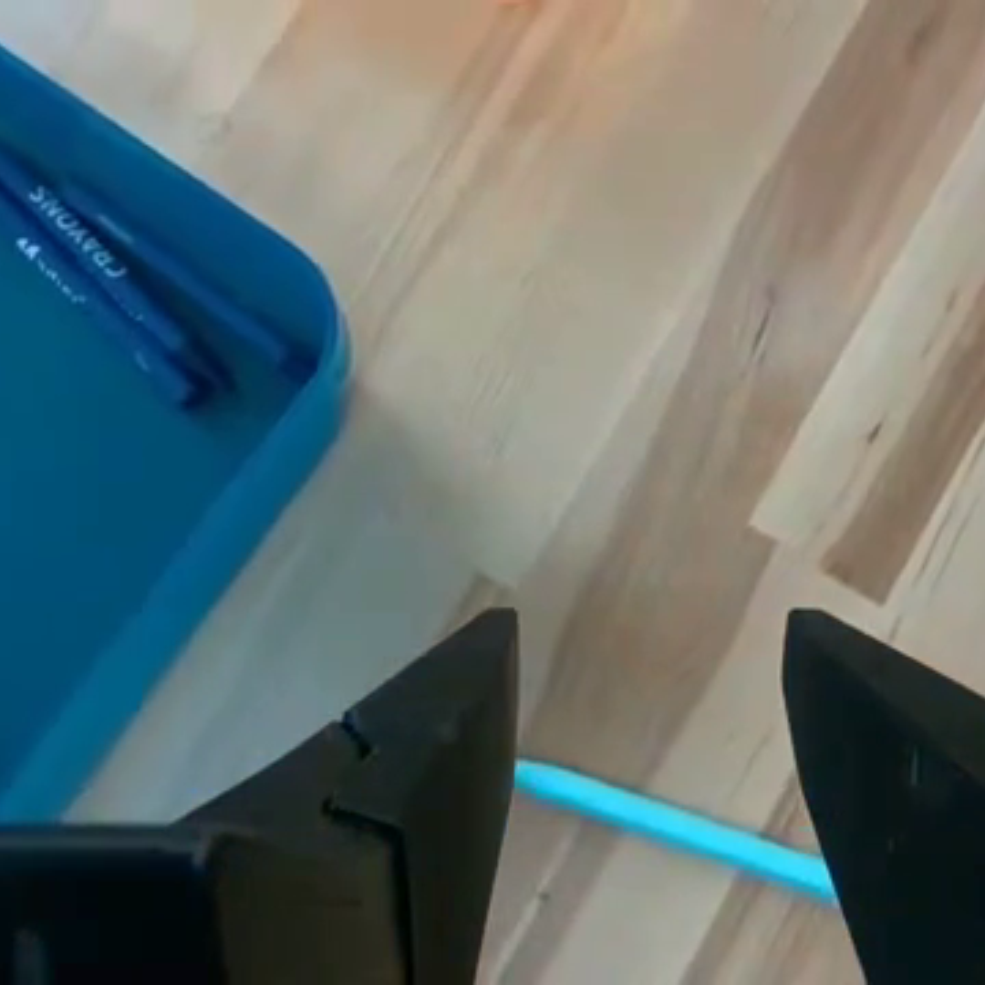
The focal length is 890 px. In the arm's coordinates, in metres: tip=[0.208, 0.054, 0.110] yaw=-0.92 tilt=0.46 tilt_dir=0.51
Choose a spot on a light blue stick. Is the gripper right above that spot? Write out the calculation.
Light blue stick: pixel (600, 803)
Where the gripper would land: (591, 624)
Offset right in the image ≈ 0.001 m
Offset up in the image ≈ -0.046 m
Image right, in the arm's axes = (cos(yaw), sin(yaw)) = (cos(-0.92), sin(-0.92)) = (0.606, -0.796)
Image up, in the arm's axes = (-sin(yaw), cos(yaw)) = (0.796, 0.606)
Move = offset right * image right + offset up * image up = 0.001 * (0.606, -0.796) + (-0.046) * (0.796, 0.606) = (-0.036, -0.029) m
Goal = tip + move = (0.208, 0.054) + (-0.036, -0.029) = (0.172, 0.025) m
Distance to move = sqrt((-0.036)^2 + (-0.029)^2) = 0.046 m
Lined up (within 0.02 m)? 0.046 >= 0.02, so no
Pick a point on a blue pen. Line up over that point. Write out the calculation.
Blue pen: pixel (176, 384)
Where the gripper would land: (591, 624)
Offset right in the image ≈ -0.108 m
Offset up in the image ≈ 0.062 m
Image right, in the arm's axes = (cos(yaw), sin(yaw)) = (cos(-0.92), sin(-0.92)) = (0.606, -0.796)
Image up, in the arm's axes = (-sin(yaw), cos(yaw)) = (0.796, 0.606)
Move = offset right * image right + offset up * image up = -0.108 * (0.606, -0.796) + 0.062 * (0.796, 0.606) = (-0.016, 0.124) m
Goal = tip + move = (0.208, 0.054) + (-0.016, 0.124) = (0.192, 0.178) m
Distance to move = sqrt((-0.016)^2 + 0.124^2) = 0.125 m
Already lined up (within 0.02 m)? 0.125 >= 0.02, so no
